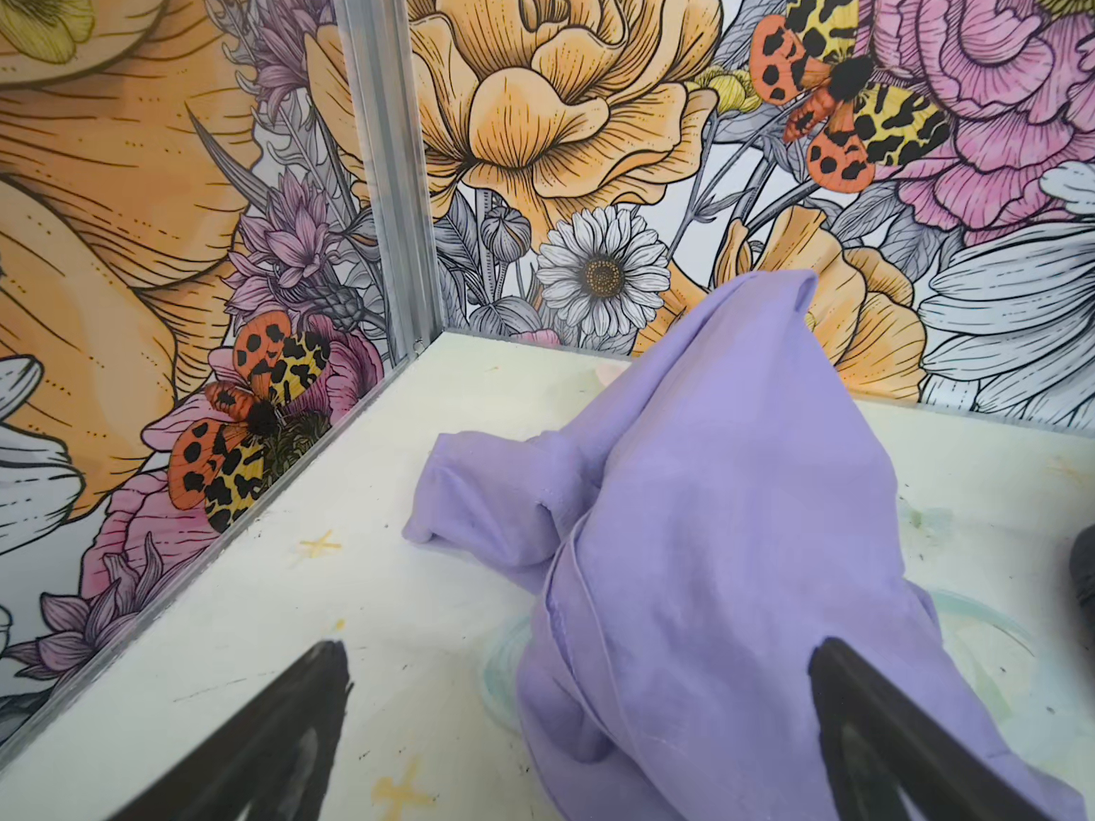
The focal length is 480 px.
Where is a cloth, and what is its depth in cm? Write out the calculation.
Position in the image: (694, 524)
Edges: (530, 749), (901, 562)
Size in the image = sqrt((901 - 530)^2 + (749 - 562)^2) = 415 px
Real size ≈ 16.7 cm
Distance from the camera = focal length * real size / size in the image = 480 * 16.7 / 415 = 19.3 cm
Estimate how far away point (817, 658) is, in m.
0.096
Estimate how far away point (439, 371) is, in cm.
42.2
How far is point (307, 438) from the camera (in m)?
0.400
